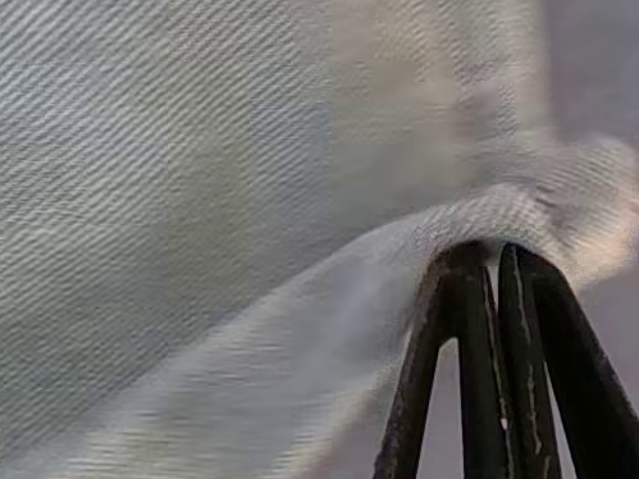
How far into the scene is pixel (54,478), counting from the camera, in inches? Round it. It's about 6in away.
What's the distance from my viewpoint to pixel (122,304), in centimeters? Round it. Depth: 16cm.
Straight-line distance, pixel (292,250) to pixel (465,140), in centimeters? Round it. It's about 4cm.
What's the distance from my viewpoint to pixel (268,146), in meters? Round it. 0.15m.
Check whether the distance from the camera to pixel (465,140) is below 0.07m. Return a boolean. false
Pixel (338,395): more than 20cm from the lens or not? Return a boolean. false
